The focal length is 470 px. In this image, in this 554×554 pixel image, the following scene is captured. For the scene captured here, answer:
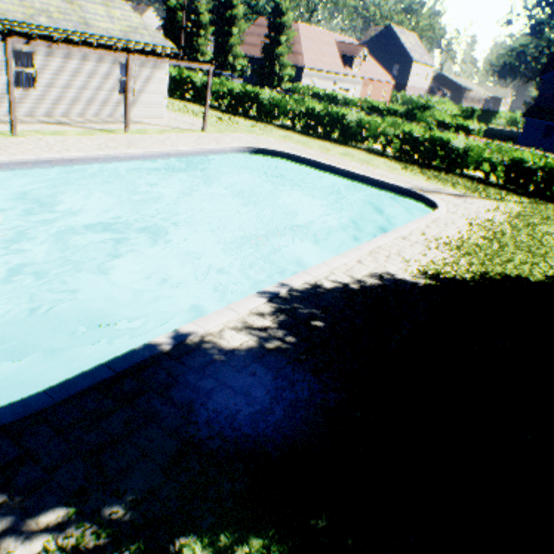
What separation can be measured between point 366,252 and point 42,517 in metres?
9.44

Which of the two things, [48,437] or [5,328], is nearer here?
[48,437]

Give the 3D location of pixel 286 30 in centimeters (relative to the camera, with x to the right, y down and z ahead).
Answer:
(97, -2505, 4937)

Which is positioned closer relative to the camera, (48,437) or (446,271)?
(48,437)

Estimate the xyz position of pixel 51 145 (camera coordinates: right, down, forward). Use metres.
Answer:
(-7.67, -4.42, 16.30)

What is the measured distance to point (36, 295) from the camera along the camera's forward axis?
11.7m

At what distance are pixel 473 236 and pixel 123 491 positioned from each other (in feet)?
44.8

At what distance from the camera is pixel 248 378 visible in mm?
6511

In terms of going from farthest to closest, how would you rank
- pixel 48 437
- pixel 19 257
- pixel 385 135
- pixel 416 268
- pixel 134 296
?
pixel 385 135, pixel 19 257, pixel 134 296, pixel 416 268, pixel 48 437

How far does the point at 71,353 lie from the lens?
9.85 meters

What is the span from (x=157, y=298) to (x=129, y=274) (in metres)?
1.62

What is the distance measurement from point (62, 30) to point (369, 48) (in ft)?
224

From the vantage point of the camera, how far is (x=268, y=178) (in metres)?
23.5

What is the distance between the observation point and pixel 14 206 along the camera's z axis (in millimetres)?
14641

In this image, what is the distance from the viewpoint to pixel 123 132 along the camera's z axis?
20559 millimetres

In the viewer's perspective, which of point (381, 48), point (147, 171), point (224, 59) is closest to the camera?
point (147, 171)

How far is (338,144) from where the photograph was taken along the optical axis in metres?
28.6

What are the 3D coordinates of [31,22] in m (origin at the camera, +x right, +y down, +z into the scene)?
(-9.43, -9.74, 18.68)

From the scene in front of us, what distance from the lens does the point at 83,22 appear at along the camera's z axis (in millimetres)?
20727

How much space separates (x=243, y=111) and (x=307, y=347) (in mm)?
28797

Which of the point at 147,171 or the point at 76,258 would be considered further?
the point at 147,171

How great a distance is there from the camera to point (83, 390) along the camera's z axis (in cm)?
570

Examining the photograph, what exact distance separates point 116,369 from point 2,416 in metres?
1.41
